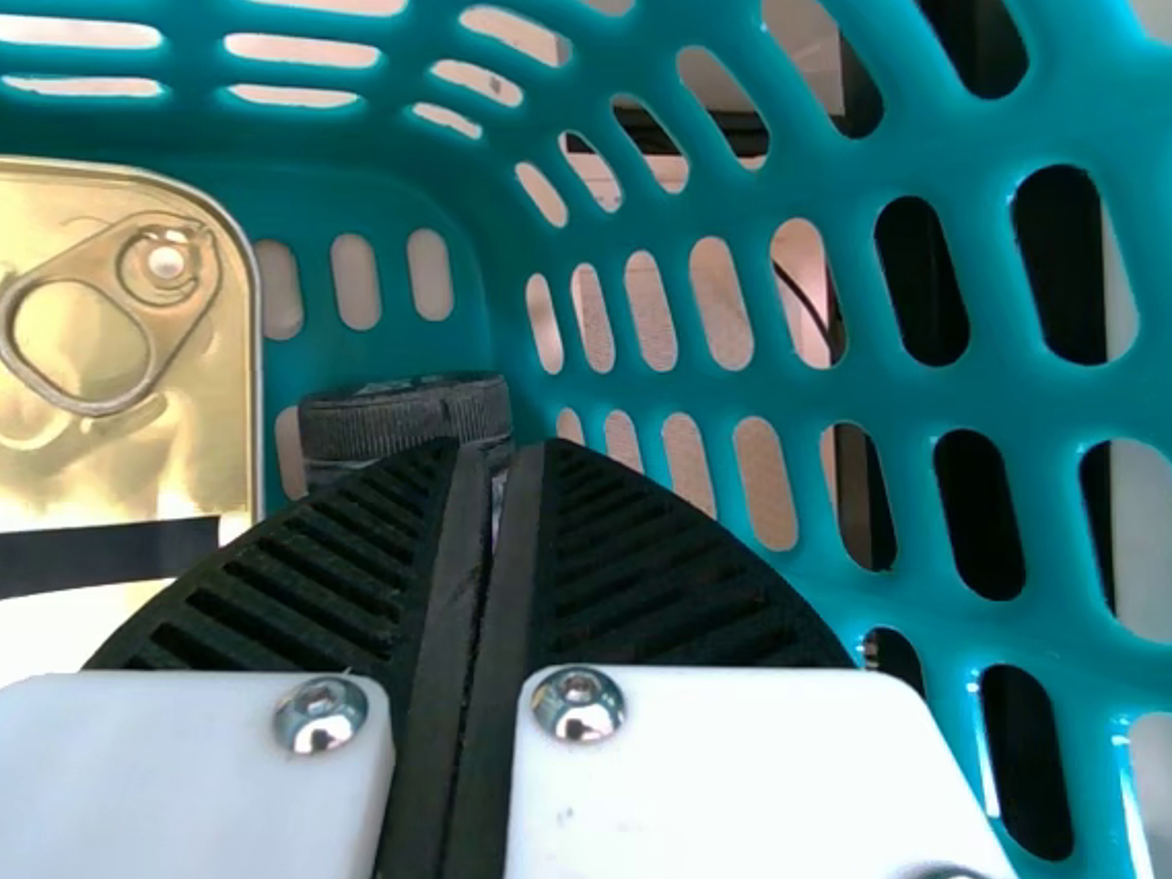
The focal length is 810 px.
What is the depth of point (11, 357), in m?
0.11
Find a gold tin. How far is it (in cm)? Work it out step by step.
Pixel: (104, 320)
Edge pixels: (77, 165), (77, 523)
Span in the image = 523 − 165 = 358 px
Real span ≈ 5.0 cm
Distance = focal length × real span ÷ span in the image = 810 × 5.0 ÷ 358 = 11.3 cm
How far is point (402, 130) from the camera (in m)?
0.16
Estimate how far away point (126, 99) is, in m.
0.13
